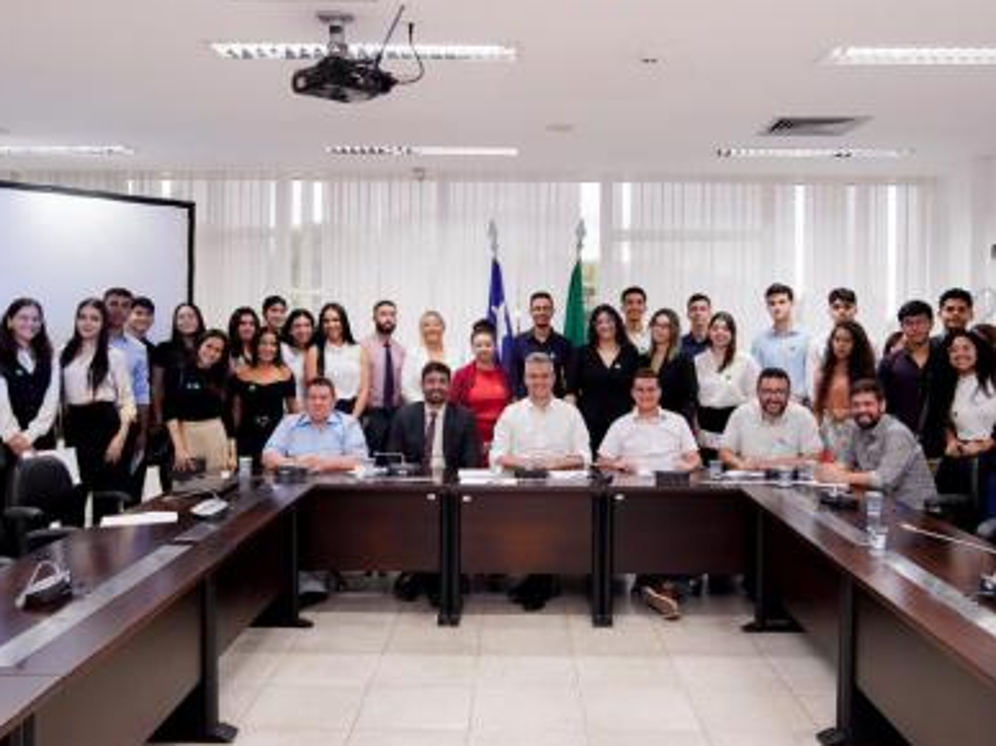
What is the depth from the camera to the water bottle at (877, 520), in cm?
354.8
